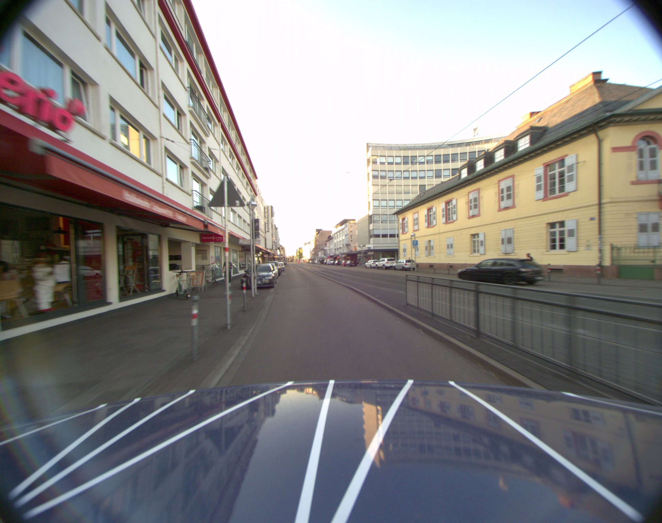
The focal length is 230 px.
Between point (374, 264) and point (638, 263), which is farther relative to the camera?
point (374, 264)

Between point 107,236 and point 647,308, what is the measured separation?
15.4 meters

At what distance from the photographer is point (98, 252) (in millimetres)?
6686

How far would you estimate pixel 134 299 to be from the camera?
7.99 metres

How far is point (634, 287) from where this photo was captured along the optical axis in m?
10.5

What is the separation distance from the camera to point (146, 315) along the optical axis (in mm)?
7399

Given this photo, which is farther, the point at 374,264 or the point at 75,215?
the point at 374,264

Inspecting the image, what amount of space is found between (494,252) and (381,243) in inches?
1220

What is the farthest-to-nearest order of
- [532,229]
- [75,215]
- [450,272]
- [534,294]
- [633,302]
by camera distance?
[450,272], [532,229], [534,294], [633,302], [75,215]

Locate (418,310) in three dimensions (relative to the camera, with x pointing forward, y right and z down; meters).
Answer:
(5.92, 2.20, 1.18)

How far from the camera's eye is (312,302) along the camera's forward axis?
923 centimetres

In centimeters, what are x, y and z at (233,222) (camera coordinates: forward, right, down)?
(2357, -1001, -422)

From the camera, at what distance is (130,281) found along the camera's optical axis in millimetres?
10030

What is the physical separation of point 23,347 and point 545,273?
672 inches

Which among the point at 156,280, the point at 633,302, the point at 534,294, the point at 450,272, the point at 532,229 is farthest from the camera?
the point at 450,272

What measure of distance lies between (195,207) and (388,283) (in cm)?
1250

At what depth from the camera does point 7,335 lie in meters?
4.37

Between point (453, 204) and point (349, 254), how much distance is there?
5068 cm

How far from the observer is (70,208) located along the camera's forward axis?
18.4 ft

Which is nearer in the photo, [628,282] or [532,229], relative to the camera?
[628,282]

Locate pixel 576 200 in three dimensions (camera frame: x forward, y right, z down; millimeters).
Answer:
(14535, 15263, -3963)

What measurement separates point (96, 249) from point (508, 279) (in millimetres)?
16771

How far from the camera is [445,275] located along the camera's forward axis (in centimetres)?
2062
